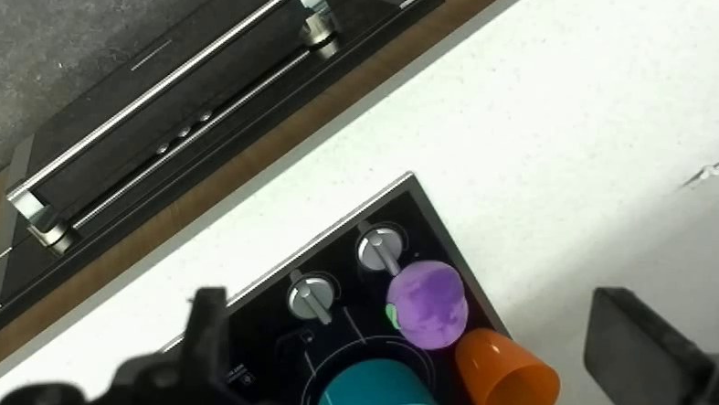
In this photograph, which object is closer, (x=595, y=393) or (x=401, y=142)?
(x=401, y=142)

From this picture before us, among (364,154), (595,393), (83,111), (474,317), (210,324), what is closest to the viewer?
(210,324)

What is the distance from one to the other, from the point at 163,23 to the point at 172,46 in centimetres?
35.1

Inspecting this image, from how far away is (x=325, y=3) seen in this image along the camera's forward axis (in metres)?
0.687

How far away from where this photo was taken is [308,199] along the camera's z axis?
551 millimetres

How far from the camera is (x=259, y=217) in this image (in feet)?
1.782

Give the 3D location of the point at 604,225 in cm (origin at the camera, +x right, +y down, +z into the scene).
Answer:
(23.2, 2.3, 67.7)

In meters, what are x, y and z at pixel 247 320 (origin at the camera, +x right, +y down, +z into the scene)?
(-0.099, 0.104, 0.578)

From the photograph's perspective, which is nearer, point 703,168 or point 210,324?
point 210,324

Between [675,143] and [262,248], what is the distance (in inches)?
15.50

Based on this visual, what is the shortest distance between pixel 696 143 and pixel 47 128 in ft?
3.159

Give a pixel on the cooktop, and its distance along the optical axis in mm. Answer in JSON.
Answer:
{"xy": [273, 324], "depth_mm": 588}

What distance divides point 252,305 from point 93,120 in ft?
1.348

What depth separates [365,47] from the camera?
0.611m

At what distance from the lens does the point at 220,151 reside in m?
0.645

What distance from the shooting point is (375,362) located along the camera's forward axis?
2.010 feet

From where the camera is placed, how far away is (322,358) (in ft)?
2.043

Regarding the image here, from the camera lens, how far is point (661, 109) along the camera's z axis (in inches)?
25.03
